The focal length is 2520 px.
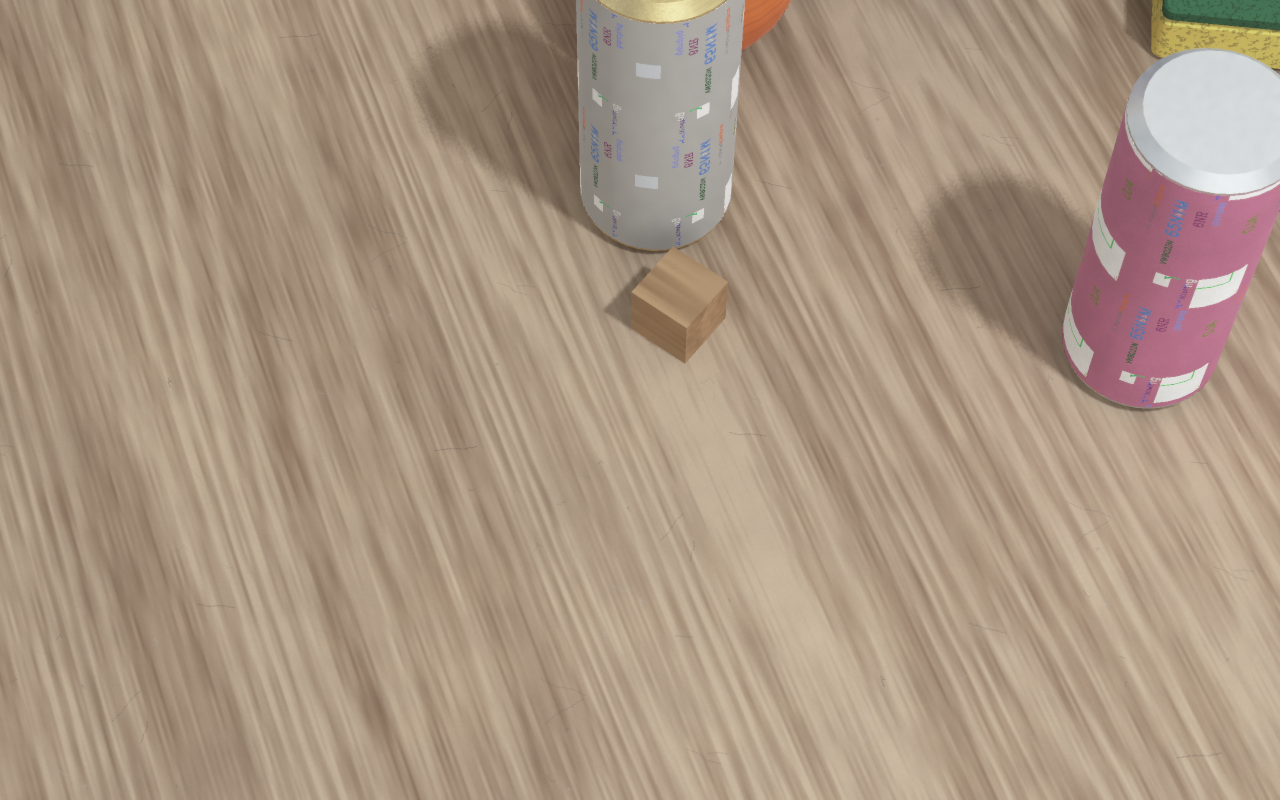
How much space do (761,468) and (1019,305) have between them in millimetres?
110

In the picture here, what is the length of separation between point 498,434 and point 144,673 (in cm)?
13.9

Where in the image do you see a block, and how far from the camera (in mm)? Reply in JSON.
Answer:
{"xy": [679, 304], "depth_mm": 837}

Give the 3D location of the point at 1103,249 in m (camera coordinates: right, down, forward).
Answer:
(0.145, -0.047, 0.788)

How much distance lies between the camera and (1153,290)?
78.1cm

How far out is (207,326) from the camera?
2.816ft

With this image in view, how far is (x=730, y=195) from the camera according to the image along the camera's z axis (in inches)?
34.50

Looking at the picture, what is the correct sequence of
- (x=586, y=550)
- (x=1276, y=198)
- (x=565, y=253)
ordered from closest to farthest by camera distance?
(x=1276, y=198) → (x=586, y=550) → (x=565, y=253)

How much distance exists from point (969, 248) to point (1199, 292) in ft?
0.381

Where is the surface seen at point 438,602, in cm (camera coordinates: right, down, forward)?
(-6.5, 6.5, 80.7)

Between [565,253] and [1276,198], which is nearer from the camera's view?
[1276,198]

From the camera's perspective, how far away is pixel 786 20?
92.5 cm

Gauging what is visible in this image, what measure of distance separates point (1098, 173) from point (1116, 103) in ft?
0.105

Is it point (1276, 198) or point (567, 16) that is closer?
point (1276, 198)

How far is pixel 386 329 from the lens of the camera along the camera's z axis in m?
0.858

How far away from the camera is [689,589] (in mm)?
810

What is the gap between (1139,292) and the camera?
2.576ft

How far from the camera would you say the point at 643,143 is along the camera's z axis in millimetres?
816
